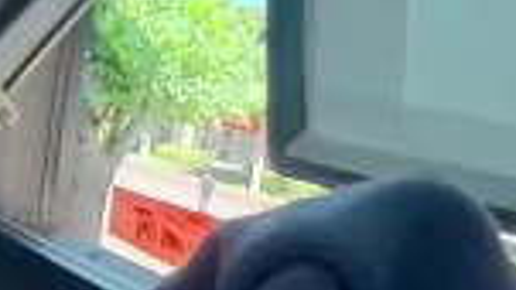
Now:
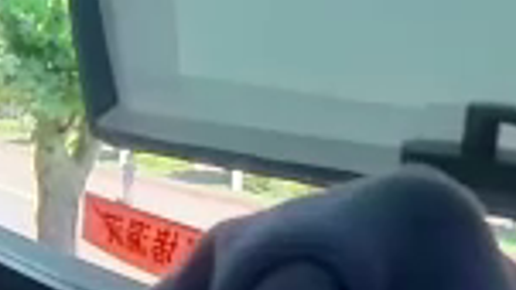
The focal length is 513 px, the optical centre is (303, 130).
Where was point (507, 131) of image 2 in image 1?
out of view
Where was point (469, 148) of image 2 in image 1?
out of view
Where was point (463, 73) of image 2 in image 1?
out of view
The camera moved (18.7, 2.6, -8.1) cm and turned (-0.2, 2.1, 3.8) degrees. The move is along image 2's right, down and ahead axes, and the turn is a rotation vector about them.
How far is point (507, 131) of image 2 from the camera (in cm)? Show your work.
Same point in image 1: out of view, so can't triangulate
Depth by eye: about 35.9 cm
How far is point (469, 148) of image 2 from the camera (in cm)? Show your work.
Same point in image 1: out of view, so can't triangulate
Depth by eye: about 37.5 cm
